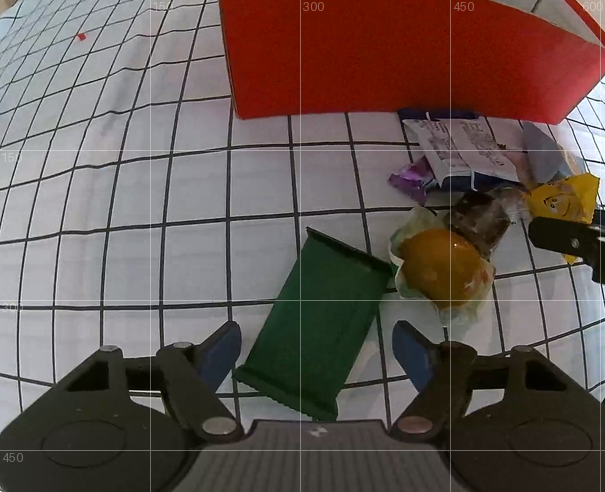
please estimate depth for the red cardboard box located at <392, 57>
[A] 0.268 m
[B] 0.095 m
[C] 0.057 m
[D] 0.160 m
D

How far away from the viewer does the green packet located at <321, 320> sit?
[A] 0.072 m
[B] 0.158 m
B

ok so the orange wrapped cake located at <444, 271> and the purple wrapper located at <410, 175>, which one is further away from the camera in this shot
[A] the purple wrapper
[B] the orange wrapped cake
A

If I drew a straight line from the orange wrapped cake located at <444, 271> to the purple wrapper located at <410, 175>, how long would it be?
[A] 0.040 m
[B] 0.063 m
B

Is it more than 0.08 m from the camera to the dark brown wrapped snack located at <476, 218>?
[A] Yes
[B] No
A

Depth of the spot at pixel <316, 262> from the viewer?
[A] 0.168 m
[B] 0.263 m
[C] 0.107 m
A

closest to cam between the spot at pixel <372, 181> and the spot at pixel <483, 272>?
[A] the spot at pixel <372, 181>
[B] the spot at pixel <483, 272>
B

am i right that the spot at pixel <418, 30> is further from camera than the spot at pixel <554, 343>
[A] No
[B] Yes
A

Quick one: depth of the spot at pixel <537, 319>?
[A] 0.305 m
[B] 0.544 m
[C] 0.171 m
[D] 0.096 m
C

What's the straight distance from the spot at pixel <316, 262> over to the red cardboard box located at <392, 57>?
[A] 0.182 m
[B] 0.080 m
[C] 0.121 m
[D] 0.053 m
C

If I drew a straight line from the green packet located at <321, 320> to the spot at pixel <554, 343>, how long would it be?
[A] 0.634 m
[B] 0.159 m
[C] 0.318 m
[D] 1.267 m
B

